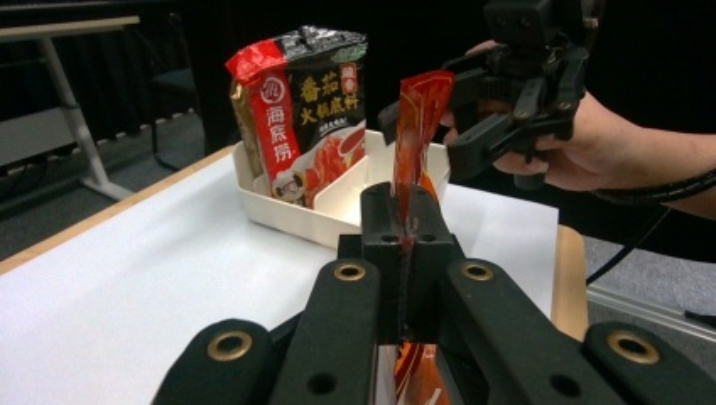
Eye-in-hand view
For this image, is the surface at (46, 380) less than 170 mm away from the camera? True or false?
false
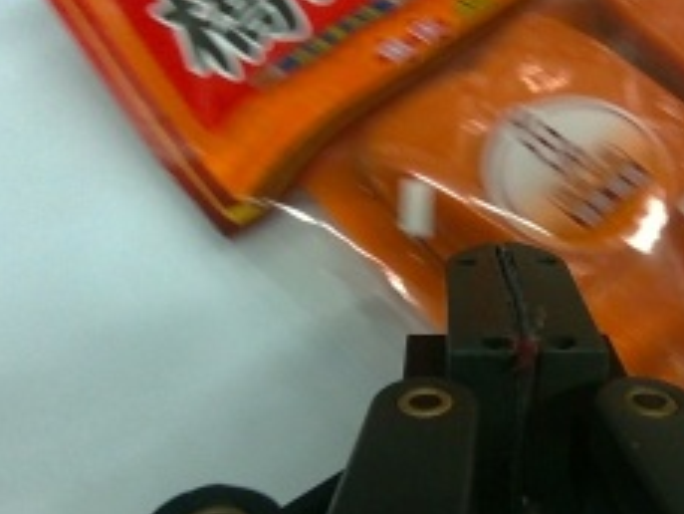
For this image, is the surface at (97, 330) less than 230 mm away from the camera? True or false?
true
